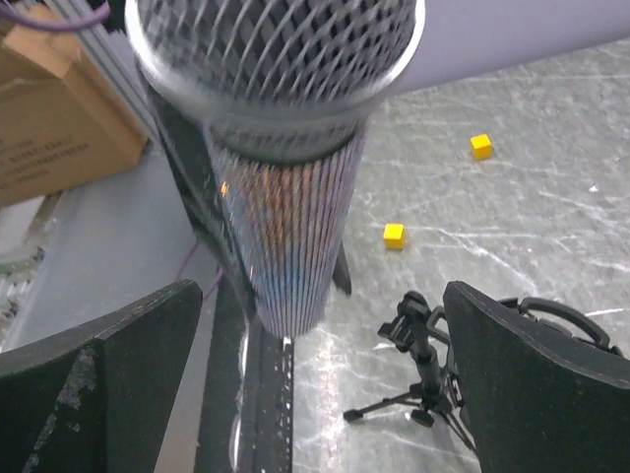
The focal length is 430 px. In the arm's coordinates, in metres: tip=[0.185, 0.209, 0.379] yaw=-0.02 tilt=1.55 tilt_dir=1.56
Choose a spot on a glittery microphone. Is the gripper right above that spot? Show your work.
Glittery microphone: at (269, 73)
Spot straight below the gripper: (320, 288)
Offset right in the image ≈ 0.019 m (measured in the arm's xy plane; from this camera angle, the point appears left of the landing spot)
Offset up in the image ≈ -0.019 m (measured in the arm's xy plane; from this camera angle, the point appears above the landing spot)
Image right, in the arm's axes = (cos(yaw), sin(yaw)) = (cos(-0.02), sin(-0.02)) = (1.000, -0.020)
Image up, in the arm's axes = (-sin(yaw), cos(yaw)) = (0.020, 1.000)
Move = offset right × image right + offset up × image up = 0.019 × (1.000, -0.020) + (-0.019) × (0.020, 1.000) = (0.019, -0.019) m
Target = tip + move = (0.185, 0.209) + (0.019, -0.019) = (0.204, 0.190) m
Distance to move = √(0.019² + (-0.019)²) = 0.027 m
Lined up (within 0.02 m)? 0.027 ≥ 0.02, so no
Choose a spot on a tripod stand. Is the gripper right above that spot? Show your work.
Tripod stand: at (431, 394)
Spot straight below the gripper: (320, 288)
Offset right in the image ≈ 0.021 m
Offset up in the image ≈ 0.054 m (measured in the arm's xy plane; from this camera angle, the point appears below the landing spot)
Image right, in the arm's axes = (cos(yaw), sin(yaw)) = (cos(-0.02), sin(-0.02)) = (1.000, -0.020)
Image up, in the arm's axes = (-sin(yaw), cos(yaw)) = (0.020, 1.000)
Move = offset right × image right + offset up × image up = 0.021 × (1.000, -0.020) + 0.054 × (0.020, 1.000) = (0.022, 0.054) m
Target = tip + move = (0.185, 0.209) + (0.022, 0.054) = (0.207, 0.263) m
Distance to move = √(0.022² + 0.054²) = 0.058 m
Lined up (within 0.02 m)? 0.058 ≥ 0.02, so no
